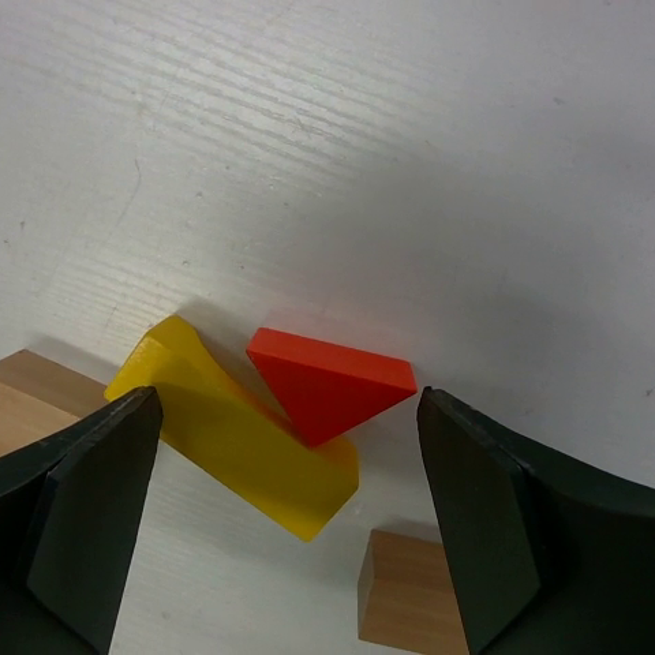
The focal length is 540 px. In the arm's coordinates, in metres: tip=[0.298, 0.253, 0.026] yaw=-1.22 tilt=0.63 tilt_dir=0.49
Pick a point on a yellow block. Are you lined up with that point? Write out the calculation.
Yellow block: pixel (243, 444)
Going straight down, the gripper lands at: (286, 397)
Offset right in the image ≈ -0.013 m
Offset up in the image ≈ -0.014 m
Image right, in the arm's axes = (cos(yaw), sin(yaw)) = (cos(-1.22), sin(-1.22)) = (0.344, -0.939)
Image up, in the arm's axes = (-sin(yaw), cos(yaw)) = (0.939, 0.344)
Move = offset right × image right + offset up × image up = -0.013 × (0.344, -0.939) + (-0.014) × (0.939, 0.344) = (-0.018, 0.007) m
Target = tip + move = (0.298, 0.253) + (-0.018, 0.007) = (0.280, 0.260) m
Length of the move = √((-0.018)² + 0.007²) = 0.019 m
Lined up (within 0.02 m)? 0.019 < 0.02, so yes
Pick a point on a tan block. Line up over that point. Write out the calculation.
Tan block: pixel (25, 396)
Going straight down, the gripper lands at: (286, 397)
Offset right in the image ≈ -0.077 m
Offset up in the image ≈ -0.002 m
Image right, in the arm's axes = (cos(yaw), sin(yaw)) = (cos(-1.22), sin(-1.22)) = (0.344, -0.939)
Image up, in the arm's axes = (-sin(yaw), cos(yaw)) = (0.939, 0.344)
Move = offset right × image right + offset up × image up = -0.077 × (0.344, -0.939) + (-0.002) × (0.939, 0.344) = (-0.028, 0.072) m
Target = tip + move = (0.298, 0.253) + (-0.028, 0.072) = (0.270, 0.325) m
Length of the move = √((-0.028)² + 0.072²) = 0.077 m
Lined up already (within 0.02 m)? 0.077 ≥ 0.02, so no
